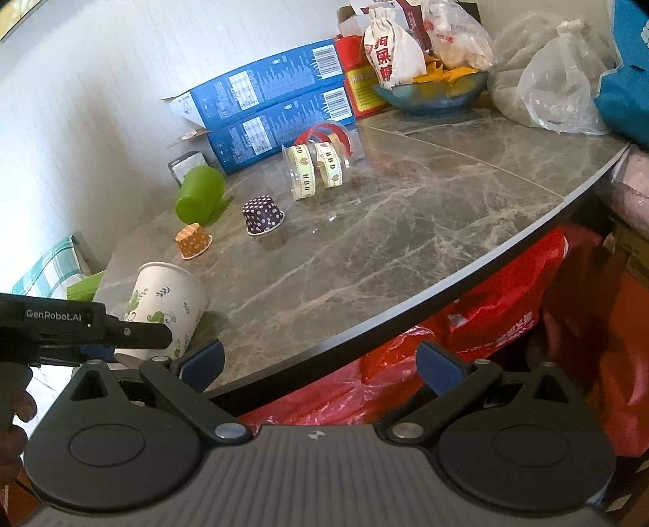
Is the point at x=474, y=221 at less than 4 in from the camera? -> nope
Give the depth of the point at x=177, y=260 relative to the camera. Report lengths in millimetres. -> Somewhere near 370 mm.
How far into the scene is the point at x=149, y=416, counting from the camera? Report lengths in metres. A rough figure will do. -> Maybe 0.05 m.
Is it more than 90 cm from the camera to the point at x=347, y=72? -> nope
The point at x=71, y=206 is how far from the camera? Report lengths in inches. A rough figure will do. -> About 27 in.
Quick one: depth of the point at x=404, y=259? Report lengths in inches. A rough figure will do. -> Depth: 9 in.
